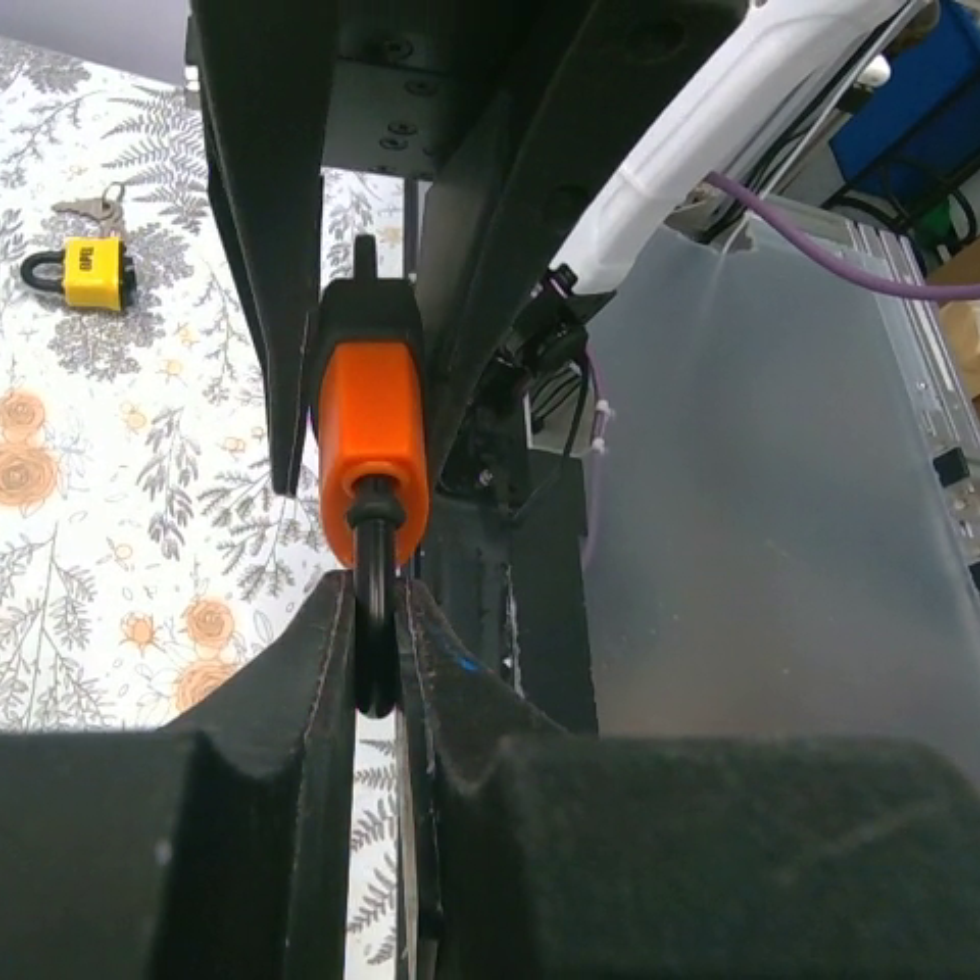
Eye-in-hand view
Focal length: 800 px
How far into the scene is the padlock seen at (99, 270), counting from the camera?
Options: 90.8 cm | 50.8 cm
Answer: 50.8 cm
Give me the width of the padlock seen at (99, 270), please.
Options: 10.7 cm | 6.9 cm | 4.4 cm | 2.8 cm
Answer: 4.4 cm
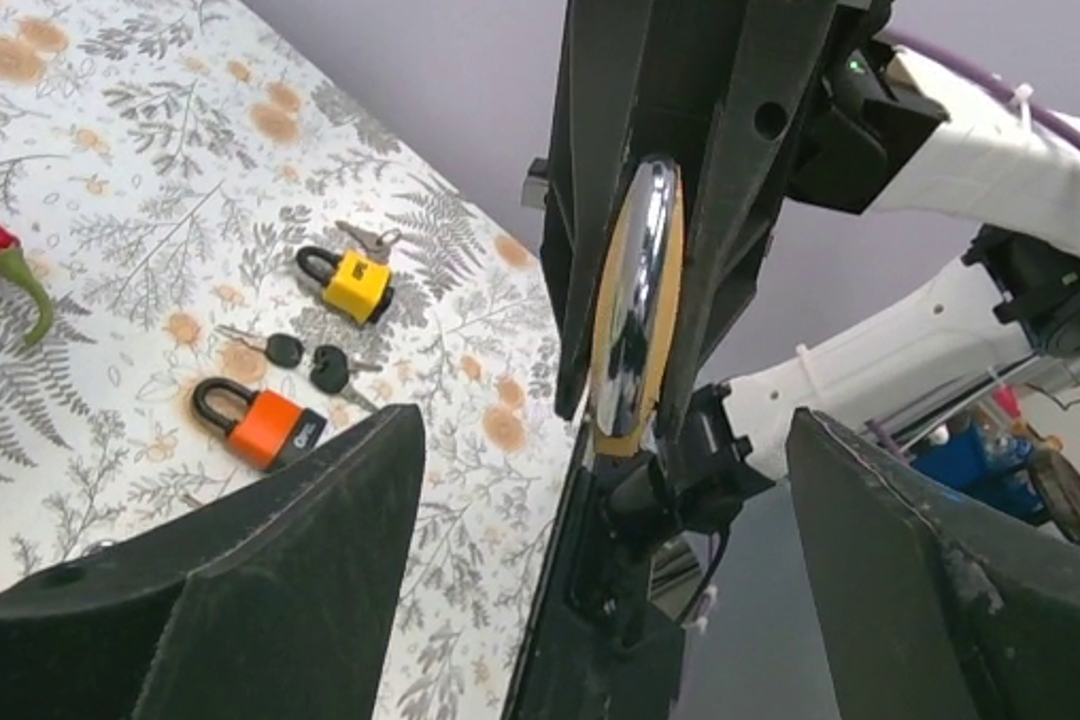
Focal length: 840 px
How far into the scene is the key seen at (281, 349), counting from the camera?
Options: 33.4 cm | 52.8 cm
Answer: 52.8 cm
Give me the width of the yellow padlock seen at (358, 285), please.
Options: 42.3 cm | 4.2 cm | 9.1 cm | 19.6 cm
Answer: 4.2 cm
